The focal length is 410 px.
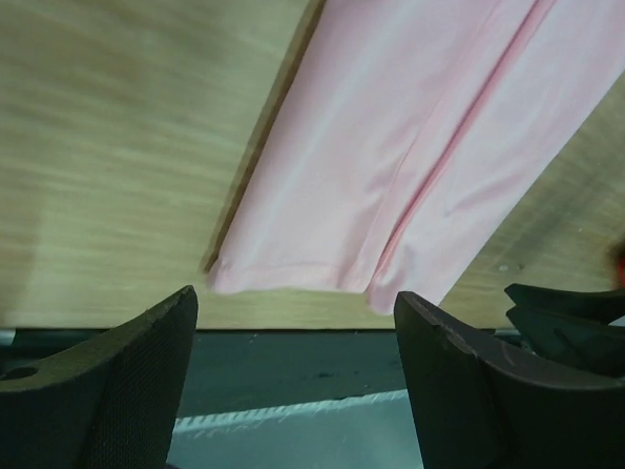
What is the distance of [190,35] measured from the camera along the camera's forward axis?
0.167 m

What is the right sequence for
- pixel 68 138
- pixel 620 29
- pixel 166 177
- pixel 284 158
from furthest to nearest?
pixel 620 29
pixel 284 158
pixel 166 177
pixel 68 138

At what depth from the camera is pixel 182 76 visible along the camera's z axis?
0.176 meters

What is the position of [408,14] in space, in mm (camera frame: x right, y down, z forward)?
(46, -107, 202)

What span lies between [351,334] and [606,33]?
0.294 meters

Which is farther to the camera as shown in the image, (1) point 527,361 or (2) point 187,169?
(2) point 187,169

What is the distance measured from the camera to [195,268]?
250mm

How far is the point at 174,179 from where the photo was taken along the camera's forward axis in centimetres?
20.6

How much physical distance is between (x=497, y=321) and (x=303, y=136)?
1.389ft

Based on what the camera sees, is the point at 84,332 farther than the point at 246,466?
No

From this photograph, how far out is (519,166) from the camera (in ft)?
1.062

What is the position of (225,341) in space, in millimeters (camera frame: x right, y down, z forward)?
(-65, 80, 306)

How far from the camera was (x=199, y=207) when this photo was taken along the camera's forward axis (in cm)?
22.3

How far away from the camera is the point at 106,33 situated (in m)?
0.154

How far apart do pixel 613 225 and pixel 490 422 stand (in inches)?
20.78

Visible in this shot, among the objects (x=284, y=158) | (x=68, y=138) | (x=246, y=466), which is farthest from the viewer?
(x=246, y=466)

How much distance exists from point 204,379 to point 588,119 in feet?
1.198

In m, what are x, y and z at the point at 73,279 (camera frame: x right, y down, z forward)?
(-0.128, 0.024, 0.217)

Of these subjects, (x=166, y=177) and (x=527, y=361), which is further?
(x=166, y=177)

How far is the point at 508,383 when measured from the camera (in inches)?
2.71

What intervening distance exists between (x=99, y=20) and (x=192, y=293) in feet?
0.348

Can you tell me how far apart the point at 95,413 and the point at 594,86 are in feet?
1.187

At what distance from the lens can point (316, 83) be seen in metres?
0.205
